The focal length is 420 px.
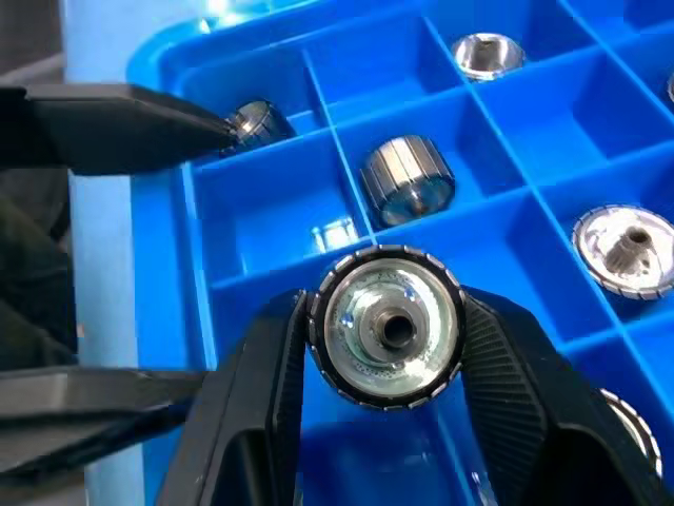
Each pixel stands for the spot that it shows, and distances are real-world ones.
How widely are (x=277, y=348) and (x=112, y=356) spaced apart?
0.128 meters

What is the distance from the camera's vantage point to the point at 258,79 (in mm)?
176

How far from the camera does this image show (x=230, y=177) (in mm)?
157

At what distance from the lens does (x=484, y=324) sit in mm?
80

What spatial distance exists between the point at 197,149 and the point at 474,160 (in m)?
0.107

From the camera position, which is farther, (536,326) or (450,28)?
(450,28)

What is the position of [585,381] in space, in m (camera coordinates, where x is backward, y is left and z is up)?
(-0.064, -0.039, -0.020)

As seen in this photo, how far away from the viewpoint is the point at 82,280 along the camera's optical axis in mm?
187

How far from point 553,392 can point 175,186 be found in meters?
0.118

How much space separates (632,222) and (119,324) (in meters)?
0.196

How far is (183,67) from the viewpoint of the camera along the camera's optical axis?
0.164 metres

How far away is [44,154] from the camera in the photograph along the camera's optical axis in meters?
0.116

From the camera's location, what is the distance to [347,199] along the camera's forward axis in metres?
0.173

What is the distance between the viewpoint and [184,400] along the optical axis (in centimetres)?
8.5

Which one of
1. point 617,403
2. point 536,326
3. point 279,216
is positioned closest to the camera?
point 536,326

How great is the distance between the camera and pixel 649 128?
0.485ft

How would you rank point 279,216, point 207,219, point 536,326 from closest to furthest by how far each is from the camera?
1. point 536,326
2. point 207,219
3. point 279,216

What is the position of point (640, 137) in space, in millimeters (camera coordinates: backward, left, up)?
(-152, -114, 42)

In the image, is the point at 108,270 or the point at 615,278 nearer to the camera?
the point at 615,278

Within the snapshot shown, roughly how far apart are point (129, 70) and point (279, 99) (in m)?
0.061

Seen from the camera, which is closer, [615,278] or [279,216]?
[615,278]

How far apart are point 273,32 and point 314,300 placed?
0.121 m

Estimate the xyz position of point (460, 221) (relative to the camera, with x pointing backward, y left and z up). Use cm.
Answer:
(-14.2, -4.4, 1.0)
